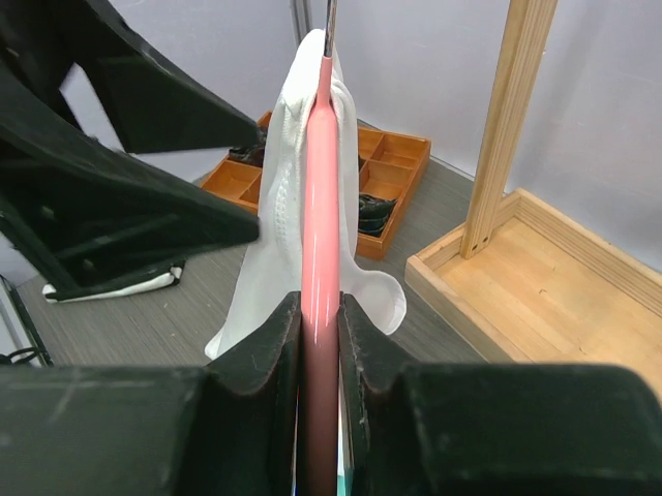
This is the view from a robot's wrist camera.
point [301, 309] depth value: 12 cm
point [171, 143] or point [369, 477] in front: Point [369, 477]
point [192, 408] depth estimate: 4 cm
farthest of point [498, 83] and point [134, 308]: Point [134, 308]
measured distance point [369, 477] to point [498, 83]: 42 cm
camera-to-point [476, 301] distance: 57 cm
